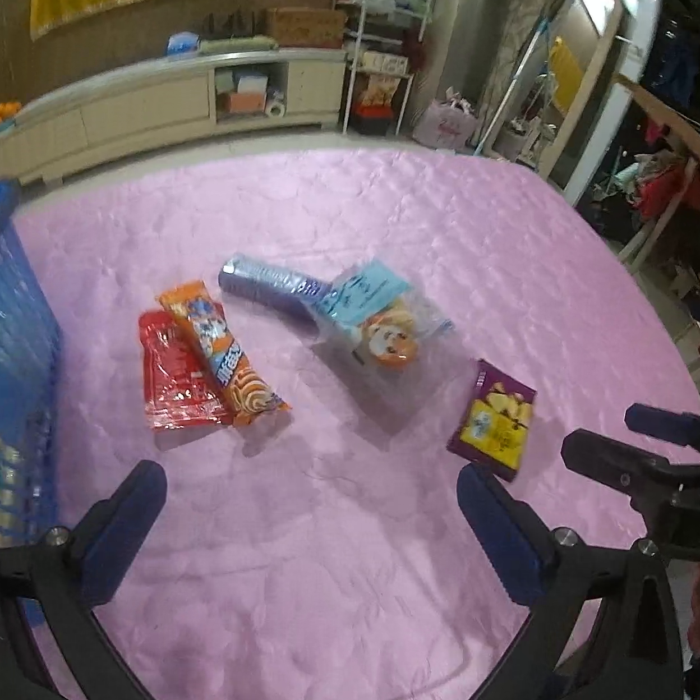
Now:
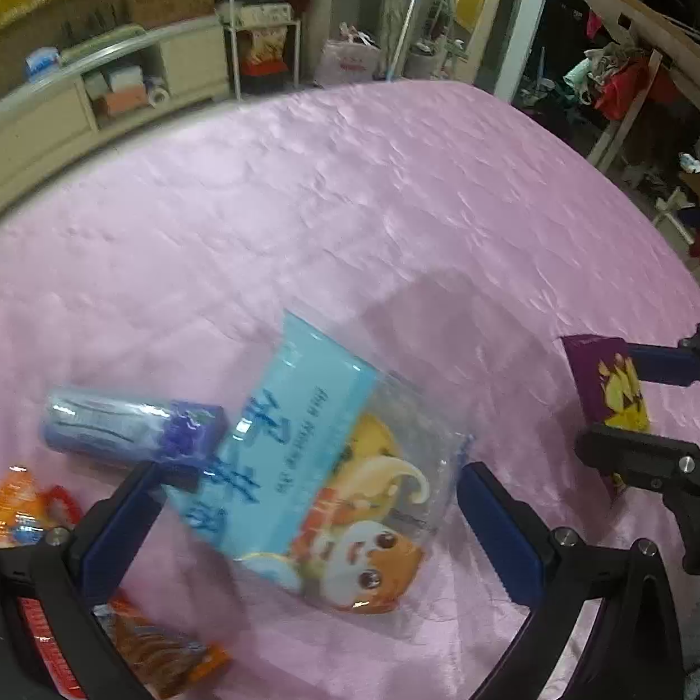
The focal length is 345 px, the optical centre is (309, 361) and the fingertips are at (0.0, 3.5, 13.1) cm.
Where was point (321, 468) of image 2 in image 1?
[378, 305]
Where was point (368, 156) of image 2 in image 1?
[433, 202]
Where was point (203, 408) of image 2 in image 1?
[323, 280]
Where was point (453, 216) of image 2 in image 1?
[476, 248]
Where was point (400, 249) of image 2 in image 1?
[439, 255]
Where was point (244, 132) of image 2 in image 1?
[358, 166]
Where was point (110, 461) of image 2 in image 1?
[259, 294]
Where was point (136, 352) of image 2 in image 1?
[282, 257]
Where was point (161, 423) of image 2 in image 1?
[299, 280]
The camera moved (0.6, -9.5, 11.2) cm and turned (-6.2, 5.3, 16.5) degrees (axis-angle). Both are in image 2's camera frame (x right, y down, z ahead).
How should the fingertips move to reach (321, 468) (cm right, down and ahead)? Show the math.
In image 1: (378, 305)
Lens distortion: small
Without the rotation = (378, 305) rotated by (6.2, -5.3, -16.5) degrees = (323, 254)
Disparity in y = 254 - 468 = -214 px
Pixels from centre = 254 - 361 = -107 px
Depth = (focal length * move down - pixels from centre * move ahead) / disparity = (345 * (-9.5) - (-107) * 11.2) / (-214) = (-3277.5 - (-1198.4)) / (-214) = -2079.1 / (-214) = 9.7 cm
Right of the camera = (x - centre x) * depth / focal length = (321 - 309) * 9.7 / 345 = 0.3 cm
Down from the camera = (y - centre y) * depth / focal length = (468 - 361) * 9.7 / 345 = 3.0 cm
Offset = (right, down, depth) - fingertips = (0.3, 3.0, 9.7) - (0.0, 3.5, 13.1) = (0.3, -0.5, -3.4) cm
Between the fingers? maybe
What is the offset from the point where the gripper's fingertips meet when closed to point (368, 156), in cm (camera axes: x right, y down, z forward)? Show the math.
In image 1: (433, 202)
Lens distortion: too large to triangulate
Depth by eye ~ 21.7 cm
Right of the camera ~ 4.3 cm
Down from the camera ~ -15.0 cm
Offset = (right, down, depth) - fingertips = (4.3, -15.0, 21.7) - (0.0, 3.5, 13.1) = (4.3, -18.5, 8.6) cm
Between the fingers? no
